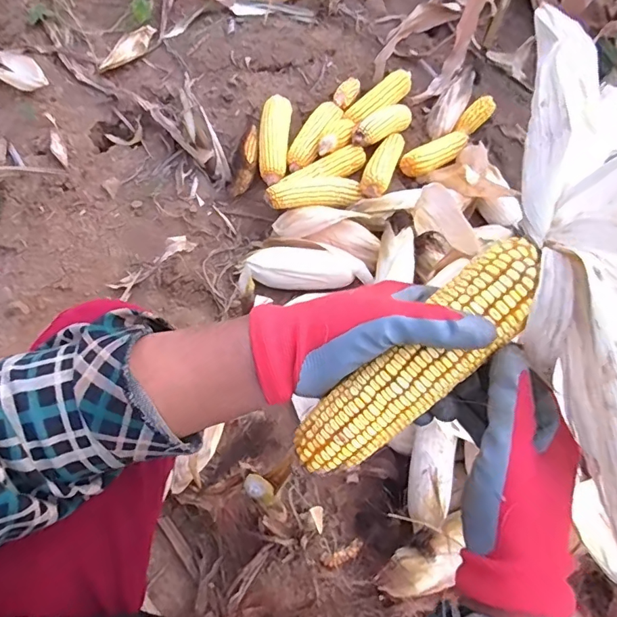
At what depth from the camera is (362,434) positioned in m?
0.288

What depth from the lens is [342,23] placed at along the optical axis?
118.6cm

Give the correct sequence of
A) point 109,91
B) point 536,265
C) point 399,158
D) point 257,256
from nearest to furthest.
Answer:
point 536,265
point 257,256
point 399,158
point 109,91

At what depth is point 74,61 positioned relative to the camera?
110.6 centimetres

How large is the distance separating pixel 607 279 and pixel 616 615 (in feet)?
1.857

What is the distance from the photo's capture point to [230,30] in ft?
3.747

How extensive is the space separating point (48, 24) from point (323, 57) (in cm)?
67.5

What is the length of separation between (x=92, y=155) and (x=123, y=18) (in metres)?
0.478

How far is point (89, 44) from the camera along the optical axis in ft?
3.805

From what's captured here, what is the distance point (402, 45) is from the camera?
3.732 ft

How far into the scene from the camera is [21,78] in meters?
1.013

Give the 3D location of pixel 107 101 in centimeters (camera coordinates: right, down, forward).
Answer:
(-45.6, -47.0, 106.0)

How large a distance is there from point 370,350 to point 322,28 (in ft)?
3.841

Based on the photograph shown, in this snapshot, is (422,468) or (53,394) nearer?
(53,394)

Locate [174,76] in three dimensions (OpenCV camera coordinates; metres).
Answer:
(-0.317, -0.546, 1.104)

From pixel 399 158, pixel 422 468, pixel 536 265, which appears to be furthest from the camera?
pixel 399 158

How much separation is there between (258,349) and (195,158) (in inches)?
30.17

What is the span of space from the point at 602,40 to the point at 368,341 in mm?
1243

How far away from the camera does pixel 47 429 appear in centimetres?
28.2

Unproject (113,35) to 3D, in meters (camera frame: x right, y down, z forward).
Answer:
(-0.491, -0.686, 1.177)

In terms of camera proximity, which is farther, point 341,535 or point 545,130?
point 341,535

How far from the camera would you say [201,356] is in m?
0.288
